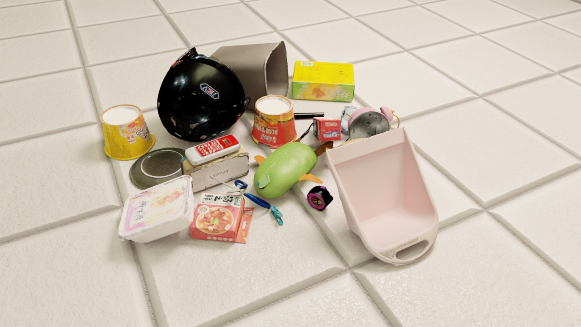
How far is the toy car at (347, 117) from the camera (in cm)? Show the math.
Edge pixels: (351, 105), (341, 133)
Actual size across the view ~ 9.1 cm
Size in the image = sqrt((351 - 341)**2 + (133 - 105)**2) = 30 px
Focal length ~ 420 px
Depth = focal length * actual size / size in the image = 420 * 9.1 / 30 = 127.4 cm
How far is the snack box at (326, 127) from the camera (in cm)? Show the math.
Edge pixels: (312, 128), (340, 128)
Actual size across the view ~ 7.7 cm
Size in the image = 340 - 312 = 28 px
Depth = focal length * actual size / size in the image = 420 * 7.7 / 28 = 115.5 cm
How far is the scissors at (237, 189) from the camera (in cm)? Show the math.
Edge pixels: (210, 178), (268, 203)
Actual size across the view ~ 15.3 cm
Size in the image = sqrt((268 - 210)**2 + (203 - 178)**2) = 63 px
Depth = focal length * actual size / size in the image = 420 * 15.3 / 63 = 102.0 cm
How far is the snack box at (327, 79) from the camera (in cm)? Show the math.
Edge pixels: (292, 79), (354, 83)
Actual size across the view ~ 21.5 cm
Size in the image = sqrt((354 - 292)**2 + (83 - 79)**2) = 62 px
Depth = focal length * actual size / size in the image = 420 * 21.5 / 62 = 145.6 cm
